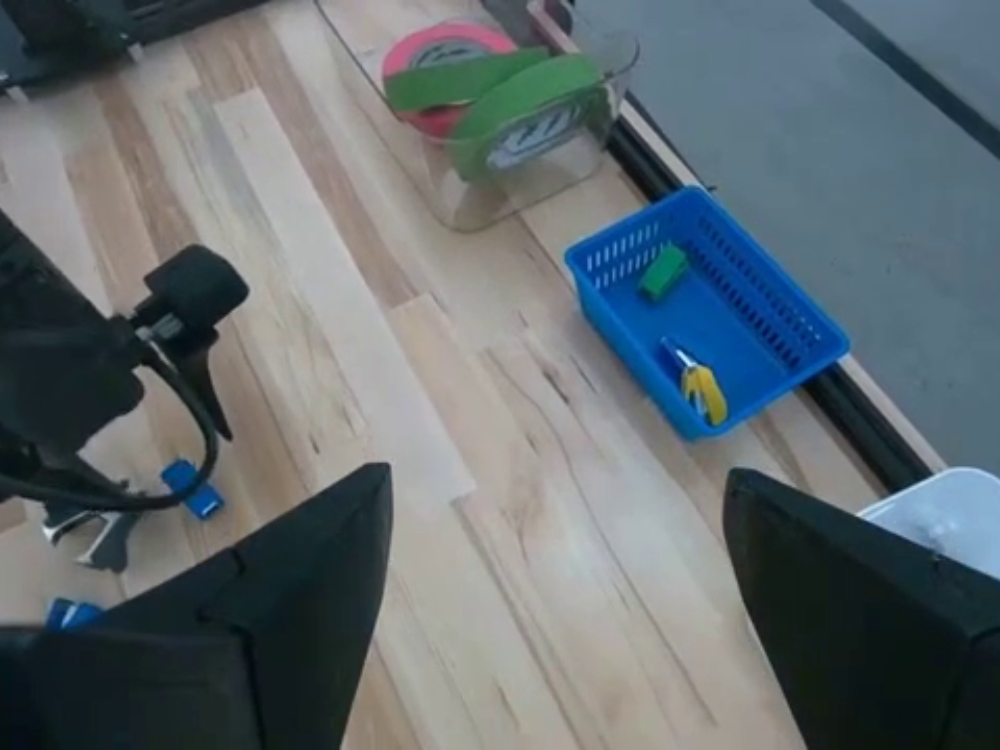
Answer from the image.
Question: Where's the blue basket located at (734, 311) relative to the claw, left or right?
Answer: right

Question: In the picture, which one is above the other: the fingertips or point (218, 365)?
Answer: Point (218, 365).

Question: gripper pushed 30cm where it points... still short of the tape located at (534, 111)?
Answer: Yes.

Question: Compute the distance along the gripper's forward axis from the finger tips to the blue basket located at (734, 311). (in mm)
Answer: 368

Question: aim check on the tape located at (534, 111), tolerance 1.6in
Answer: No.

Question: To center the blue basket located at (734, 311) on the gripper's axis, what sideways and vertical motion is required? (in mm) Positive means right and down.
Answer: [156, 68]

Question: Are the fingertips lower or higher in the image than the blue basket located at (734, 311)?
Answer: Lower.

